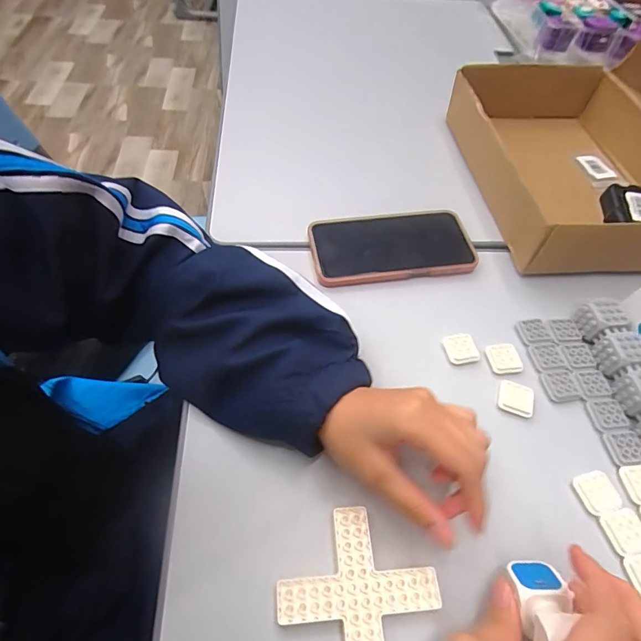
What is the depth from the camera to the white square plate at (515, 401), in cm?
35.8
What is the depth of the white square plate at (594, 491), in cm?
31.8
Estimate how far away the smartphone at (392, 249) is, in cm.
44.7
